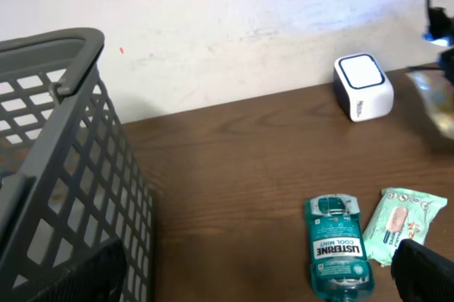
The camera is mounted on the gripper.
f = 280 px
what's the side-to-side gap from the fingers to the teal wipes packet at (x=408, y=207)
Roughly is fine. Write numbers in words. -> Right: twenty centimetres
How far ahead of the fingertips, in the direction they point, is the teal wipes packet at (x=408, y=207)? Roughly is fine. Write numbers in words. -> Twenty-three centimetres
